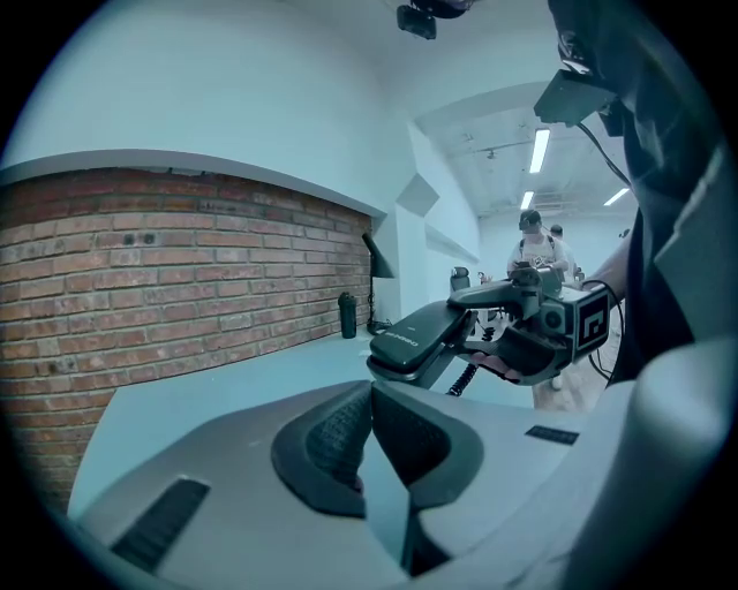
the spot at (456, 186) camera distance (cm): 256.9
the handset at (416, 335) camera distance (cm): 12.9
the spot at (281, 220) camera distance (cm): 62.9
the spot at (438, 386) camera distance (cm): 38.1
the spot at (273, 300) camera distance (cm): 61.9
the spot at (424, 289) camera distance (cm): 120.5
depth to the spot at (456, 259) (cm): 272.0
real distance the handset at (416, 335) to the spot at (456, 186) (cm): 341.0
